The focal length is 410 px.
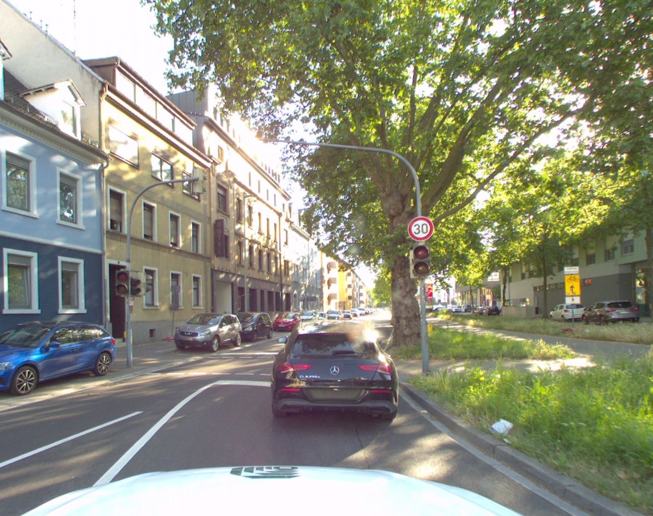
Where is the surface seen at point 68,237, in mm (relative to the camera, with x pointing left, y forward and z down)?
(9932, 14649, -859)

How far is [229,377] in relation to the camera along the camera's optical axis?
960cm

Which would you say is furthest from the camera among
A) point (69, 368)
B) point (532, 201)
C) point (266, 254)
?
point (266, 254)

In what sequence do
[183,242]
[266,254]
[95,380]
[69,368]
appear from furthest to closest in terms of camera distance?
[266,254] > [183,242] > [95,380] > [69,368]

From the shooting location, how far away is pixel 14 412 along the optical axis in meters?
6.21

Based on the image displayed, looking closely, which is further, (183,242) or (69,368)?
(183,242)

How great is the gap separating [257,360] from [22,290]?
8.66 m

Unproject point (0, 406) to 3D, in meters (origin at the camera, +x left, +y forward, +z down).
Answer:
(6.20, 6.69, 2.73)

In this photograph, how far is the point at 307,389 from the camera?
16.9 ft

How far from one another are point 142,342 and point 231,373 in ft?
34.9

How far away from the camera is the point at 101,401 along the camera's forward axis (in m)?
7.11

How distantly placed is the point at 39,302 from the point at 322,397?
12.8 m

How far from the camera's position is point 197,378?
9.61 meters

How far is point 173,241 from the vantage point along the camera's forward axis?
2276cm

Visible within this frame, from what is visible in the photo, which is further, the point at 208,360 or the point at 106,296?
the point at 106,296

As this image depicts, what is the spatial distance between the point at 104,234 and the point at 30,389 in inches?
400

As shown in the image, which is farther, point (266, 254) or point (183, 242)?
point (266, 254)

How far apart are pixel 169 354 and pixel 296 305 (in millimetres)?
35403

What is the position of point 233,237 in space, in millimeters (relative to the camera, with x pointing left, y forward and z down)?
(7218, 30778, -1492)

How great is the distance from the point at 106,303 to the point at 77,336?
7.38 meters

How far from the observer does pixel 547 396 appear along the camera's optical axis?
587cm

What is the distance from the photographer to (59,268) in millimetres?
14082

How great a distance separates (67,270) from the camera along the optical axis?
14.6m
